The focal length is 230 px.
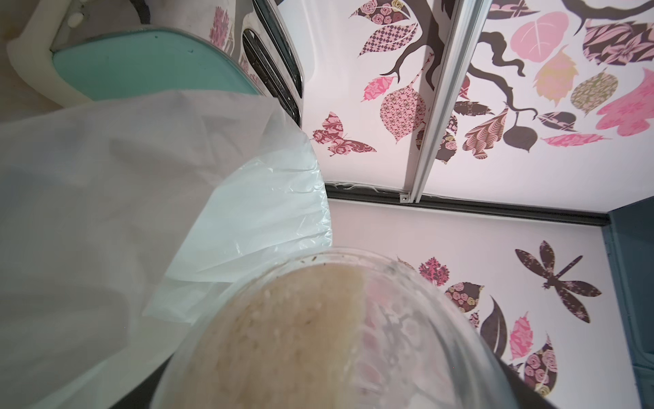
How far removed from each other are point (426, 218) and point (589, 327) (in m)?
0.46

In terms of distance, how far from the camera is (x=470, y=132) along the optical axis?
0.47 meters

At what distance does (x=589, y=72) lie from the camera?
31.4cm

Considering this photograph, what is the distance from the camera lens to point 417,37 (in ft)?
1.06

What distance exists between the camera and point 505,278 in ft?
2.19

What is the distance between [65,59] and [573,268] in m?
1.07

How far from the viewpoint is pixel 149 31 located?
0.18 meters

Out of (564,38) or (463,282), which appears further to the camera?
(463,282)

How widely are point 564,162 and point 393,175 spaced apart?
38.1 centimetres

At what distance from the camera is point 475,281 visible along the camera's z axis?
68.1cm

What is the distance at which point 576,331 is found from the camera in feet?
1.94

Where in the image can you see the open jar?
[407, 318]

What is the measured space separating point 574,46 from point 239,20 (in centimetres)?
40.9

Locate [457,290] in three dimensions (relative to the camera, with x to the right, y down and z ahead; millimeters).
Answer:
(385, 263, 682)

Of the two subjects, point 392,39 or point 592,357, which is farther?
point 592,357

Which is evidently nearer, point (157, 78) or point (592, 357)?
point (157, 78)

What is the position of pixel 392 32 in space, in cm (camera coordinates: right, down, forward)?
(9.0, -21.9, 32.3)

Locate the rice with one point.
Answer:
(283, 336)

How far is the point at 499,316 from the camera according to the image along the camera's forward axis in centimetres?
63.7
